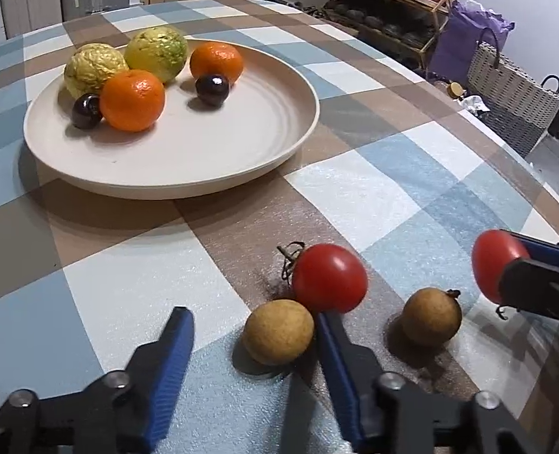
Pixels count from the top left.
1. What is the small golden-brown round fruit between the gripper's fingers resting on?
It is resting on a checked tablecloth.
2. Please tell me the depth of the red tomato @ (331, 278) as seen from the camera.
123 mm.
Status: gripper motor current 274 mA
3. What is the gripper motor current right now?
The gripper motor current is 274 mA.
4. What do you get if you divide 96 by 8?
Dividing 96 by 8 gives 12.
5. Work out which of the cream plate @ (263, 145) and pixel (40, 257) is closer to the camera.
Pixel (40, 257).
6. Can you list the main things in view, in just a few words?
Plate, assorted round fruits, checked cloth, gripper fingers, woven basket.
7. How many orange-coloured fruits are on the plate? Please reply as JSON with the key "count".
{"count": 2}
